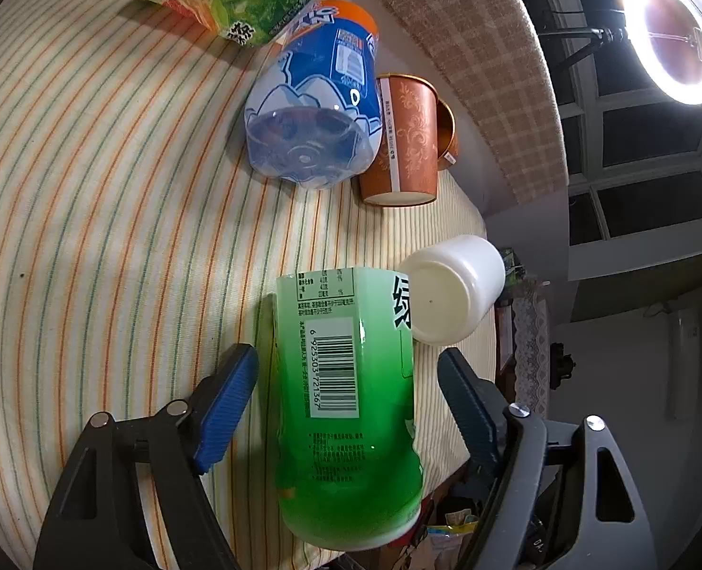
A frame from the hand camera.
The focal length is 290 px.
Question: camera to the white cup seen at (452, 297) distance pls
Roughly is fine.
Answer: Roughly 7 inches.

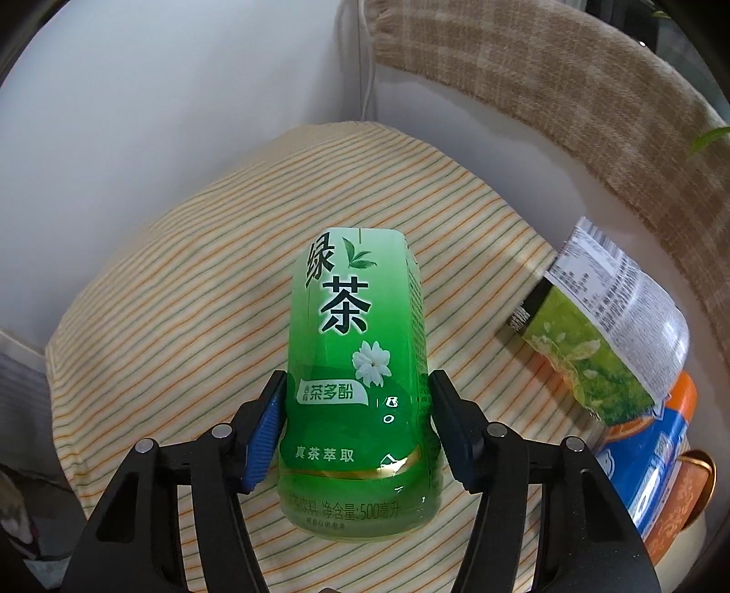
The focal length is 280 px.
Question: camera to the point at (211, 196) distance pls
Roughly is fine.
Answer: Roughly 8 inches.

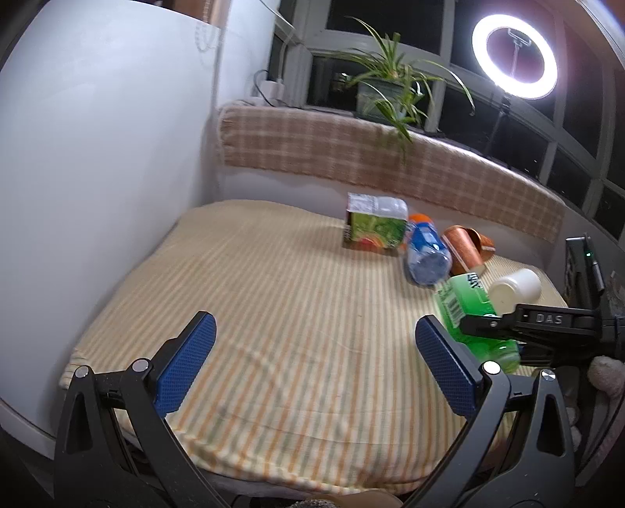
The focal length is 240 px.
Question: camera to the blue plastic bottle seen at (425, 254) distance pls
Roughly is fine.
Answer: Roughly 12 inches.

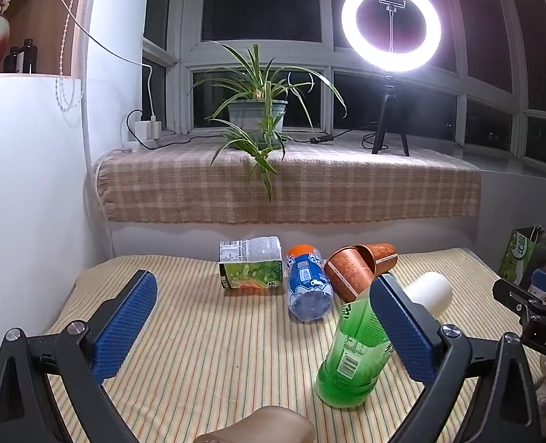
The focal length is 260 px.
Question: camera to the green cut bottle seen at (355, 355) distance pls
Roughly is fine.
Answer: Roughly 7 inches.

